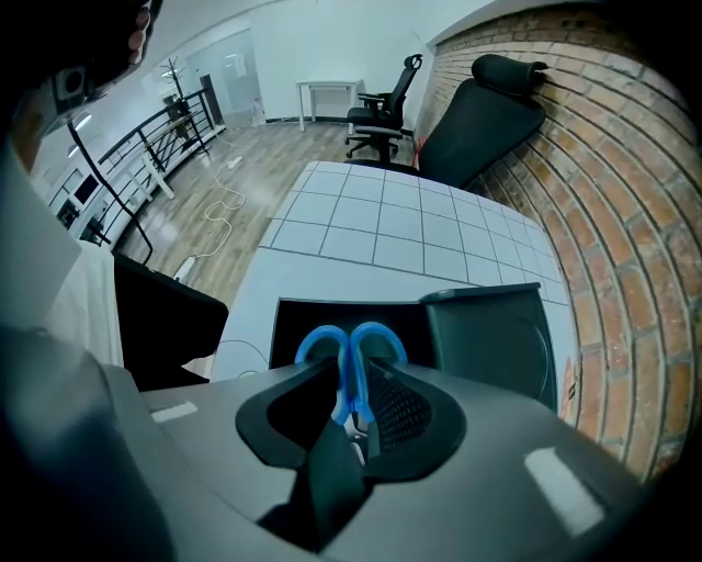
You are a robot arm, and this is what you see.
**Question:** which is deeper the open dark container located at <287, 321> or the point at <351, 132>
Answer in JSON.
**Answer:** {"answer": "point at <351, 132>"}

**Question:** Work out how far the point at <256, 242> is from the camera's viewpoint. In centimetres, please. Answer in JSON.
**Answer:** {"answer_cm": 109.3}

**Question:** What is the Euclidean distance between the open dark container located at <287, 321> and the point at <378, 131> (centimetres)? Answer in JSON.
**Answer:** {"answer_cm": 97.4}

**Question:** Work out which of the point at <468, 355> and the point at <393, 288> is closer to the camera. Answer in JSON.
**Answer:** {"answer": "point at <468, 355>"}

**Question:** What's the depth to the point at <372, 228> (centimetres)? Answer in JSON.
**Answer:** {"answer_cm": 22.5}

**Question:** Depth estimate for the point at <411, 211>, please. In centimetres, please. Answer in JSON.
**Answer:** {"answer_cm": 24.5}

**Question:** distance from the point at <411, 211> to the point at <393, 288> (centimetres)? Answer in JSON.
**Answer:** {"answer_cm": 13.7}

